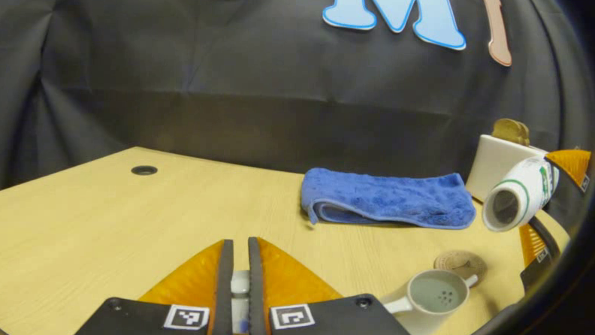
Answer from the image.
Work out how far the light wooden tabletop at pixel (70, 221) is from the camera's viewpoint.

approximately 8.6 in

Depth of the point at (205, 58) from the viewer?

approximately 20.1 in

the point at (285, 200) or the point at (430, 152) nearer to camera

the point at (285, 200)

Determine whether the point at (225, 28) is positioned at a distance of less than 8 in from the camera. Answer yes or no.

no

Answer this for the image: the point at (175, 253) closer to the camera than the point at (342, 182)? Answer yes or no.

yes

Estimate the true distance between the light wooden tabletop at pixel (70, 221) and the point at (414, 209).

approximately 21.0 in

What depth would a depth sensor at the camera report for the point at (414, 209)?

approximately 15.3 in

